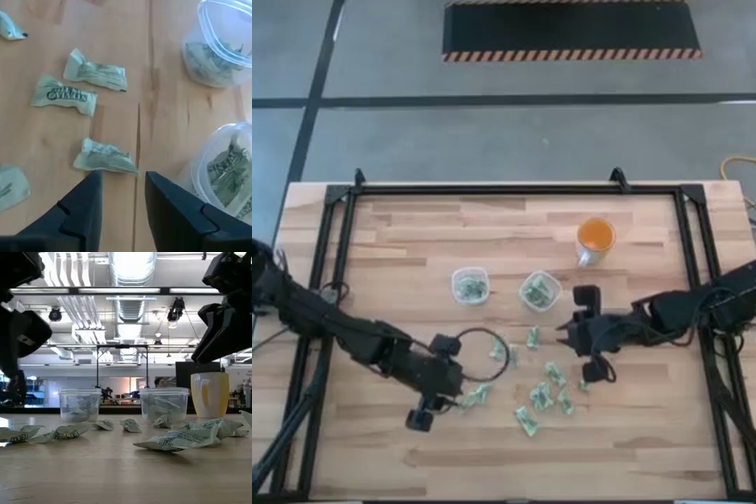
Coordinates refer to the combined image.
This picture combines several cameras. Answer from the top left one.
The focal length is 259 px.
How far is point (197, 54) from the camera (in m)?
0.266
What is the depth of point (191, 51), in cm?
27.8
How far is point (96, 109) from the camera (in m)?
0.230
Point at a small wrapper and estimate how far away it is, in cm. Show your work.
Location: (105, 157)
Edges: (79, 152), (136, 169)
Span in the image = sqrt((136 - 79)^2 + (169 - 152)^2) = 59 px
Physical span ≈ 4.6 cm
Depth = focal length * physical span / span in the image = 259 * 4.6 / 59 = 20.2 cm
